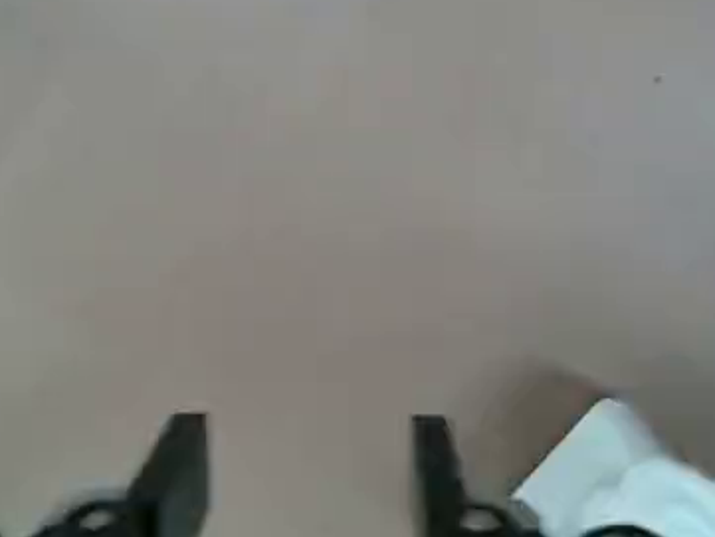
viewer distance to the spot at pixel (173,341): 57 cm.
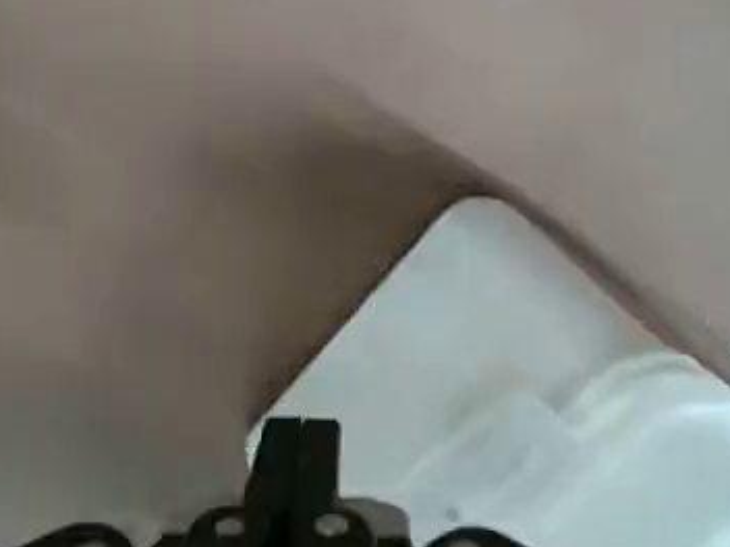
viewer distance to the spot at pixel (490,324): 22 cm.
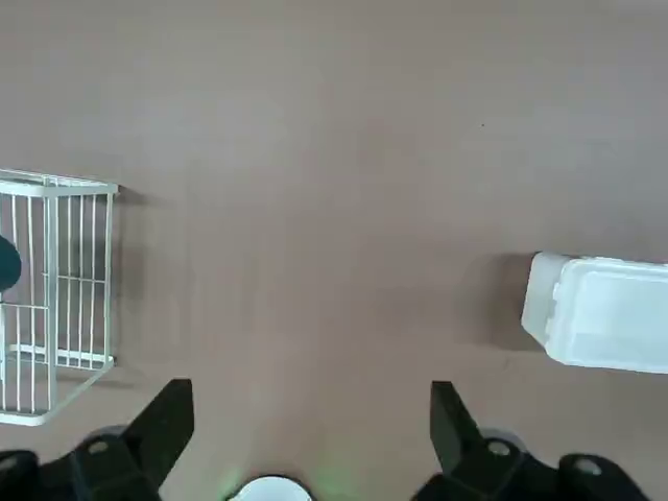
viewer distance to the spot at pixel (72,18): 60 cm.
